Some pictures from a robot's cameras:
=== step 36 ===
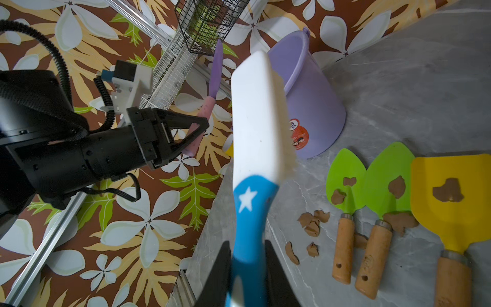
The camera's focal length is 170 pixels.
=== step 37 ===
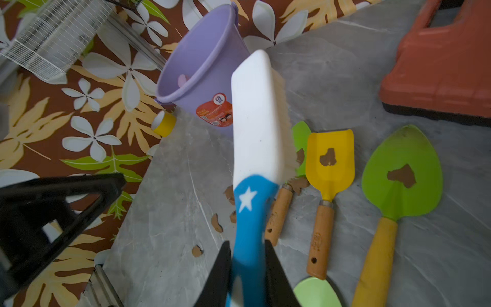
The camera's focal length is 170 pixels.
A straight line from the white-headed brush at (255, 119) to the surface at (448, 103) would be 22.5 cm long.
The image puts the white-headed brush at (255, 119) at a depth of 11.1 cm.
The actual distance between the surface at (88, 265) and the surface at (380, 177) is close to 83.0 cm.
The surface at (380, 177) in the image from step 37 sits 22.3 cm from the camera.
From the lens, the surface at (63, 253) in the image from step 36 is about 50.2 cm away.
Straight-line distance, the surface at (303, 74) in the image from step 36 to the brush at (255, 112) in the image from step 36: 21.8 cm.
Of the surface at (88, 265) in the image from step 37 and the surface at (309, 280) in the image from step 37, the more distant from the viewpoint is the surface at (88, 265) in the image from step 37.
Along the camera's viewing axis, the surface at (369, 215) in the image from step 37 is 21.8 cm out.
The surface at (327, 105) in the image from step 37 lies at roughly 31.7 cm from the camera.
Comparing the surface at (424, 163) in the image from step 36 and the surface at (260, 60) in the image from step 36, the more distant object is the surface at (424, 163) in the image from step 36.
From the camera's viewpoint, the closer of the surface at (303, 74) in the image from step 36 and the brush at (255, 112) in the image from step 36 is the brush at (255, 112) in the image from step 36.
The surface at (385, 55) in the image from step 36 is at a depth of 36.1 cm.
